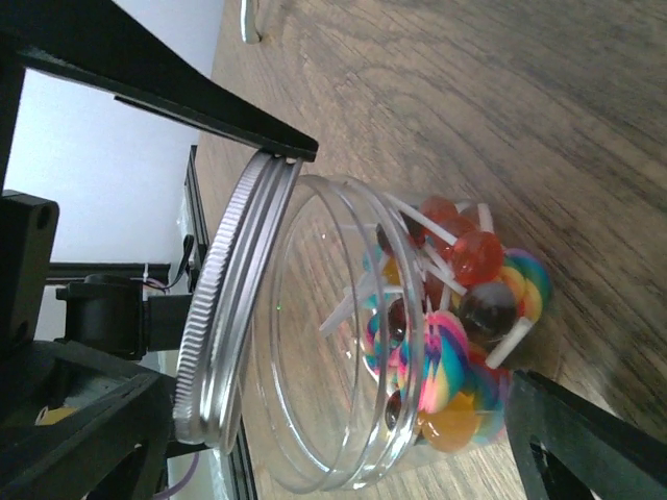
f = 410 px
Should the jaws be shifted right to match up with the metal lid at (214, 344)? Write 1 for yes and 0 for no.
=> 0
